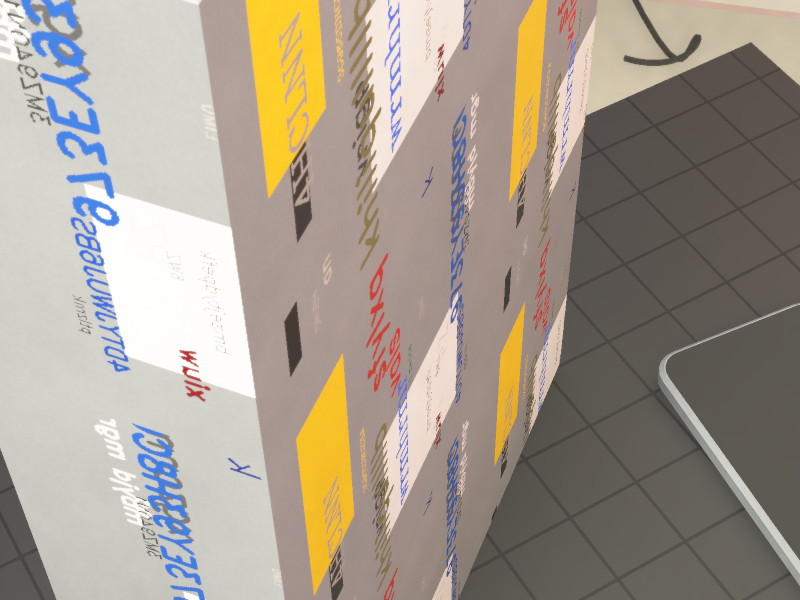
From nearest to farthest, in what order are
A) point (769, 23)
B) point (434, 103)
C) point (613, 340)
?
point (434, 103) → point (613, 340) → point (769, 23)

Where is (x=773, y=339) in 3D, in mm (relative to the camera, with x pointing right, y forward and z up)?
(132, 559, -14)

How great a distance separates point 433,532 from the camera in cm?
43.4

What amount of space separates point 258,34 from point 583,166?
422 mm

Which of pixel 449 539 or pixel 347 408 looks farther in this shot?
pixel 449 539

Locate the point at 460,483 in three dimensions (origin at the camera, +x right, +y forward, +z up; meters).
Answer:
(0.017, 0.451, -0.052)

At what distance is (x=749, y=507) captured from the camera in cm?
51.9

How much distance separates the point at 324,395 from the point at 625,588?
240 millimetres

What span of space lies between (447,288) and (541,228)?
9.6 cm

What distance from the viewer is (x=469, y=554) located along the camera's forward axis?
50.0 centimetres

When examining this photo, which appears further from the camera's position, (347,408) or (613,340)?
(613,340)

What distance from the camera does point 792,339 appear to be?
0.559 m

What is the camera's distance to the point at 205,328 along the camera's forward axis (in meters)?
0.249

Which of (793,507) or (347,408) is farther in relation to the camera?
(793,507)

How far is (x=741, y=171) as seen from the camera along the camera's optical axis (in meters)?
0.625

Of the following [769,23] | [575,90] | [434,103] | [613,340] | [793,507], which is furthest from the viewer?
[769,23]

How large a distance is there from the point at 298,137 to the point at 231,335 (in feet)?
0.108

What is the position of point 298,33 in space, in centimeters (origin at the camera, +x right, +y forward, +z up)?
(-1.5, 23.0, 3.9)

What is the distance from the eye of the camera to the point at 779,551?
1.672 ft

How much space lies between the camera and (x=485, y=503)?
500 mm

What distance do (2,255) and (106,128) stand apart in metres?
0.046

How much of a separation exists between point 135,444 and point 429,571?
0.175m

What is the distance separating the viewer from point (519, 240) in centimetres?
43.0
